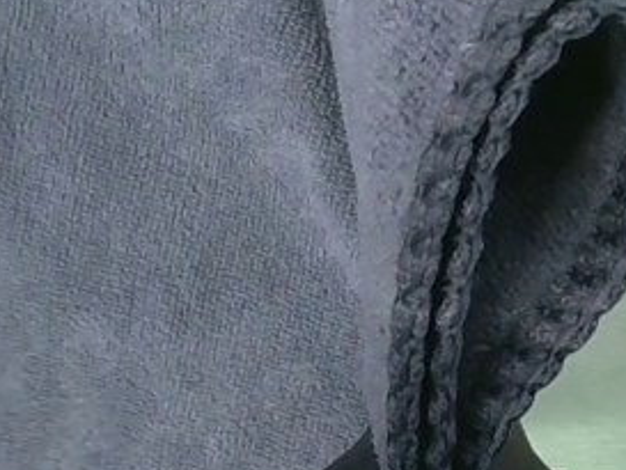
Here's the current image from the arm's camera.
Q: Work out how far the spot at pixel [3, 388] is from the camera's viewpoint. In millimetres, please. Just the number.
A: 218
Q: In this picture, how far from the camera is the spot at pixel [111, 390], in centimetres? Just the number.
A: 21.4
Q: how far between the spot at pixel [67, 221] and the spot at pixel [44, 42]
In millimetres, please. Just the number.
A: 39
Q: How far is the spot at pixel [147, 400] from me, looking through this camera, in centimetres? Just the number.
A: 21.3
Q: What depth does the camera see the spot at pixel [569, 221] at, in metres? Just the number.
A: 0.100
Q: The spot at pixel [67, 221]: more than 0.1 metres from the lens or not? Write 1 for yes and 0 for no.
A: 1
